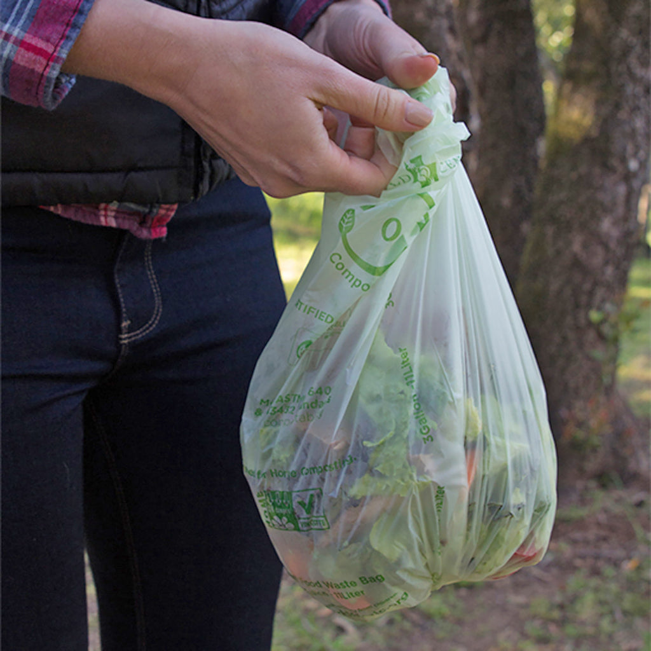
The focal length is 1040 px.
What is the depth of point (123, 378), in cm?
64.1
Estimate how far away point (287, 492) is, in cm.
60.4
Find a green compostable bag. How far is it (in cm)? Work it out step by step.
Position in the image: (401, 397)
Edges: (385, 611), (440, 68)
Size in the image = sqrt((440 - 385)^2 + (611 - 68)^2) = 546 px
True size: about 32.0 cm
Distance from the camera = focal length * true size / size in the image = 1040 * 32.0 / 546 = 61.0 cm
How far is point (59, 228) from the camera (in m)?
0.604
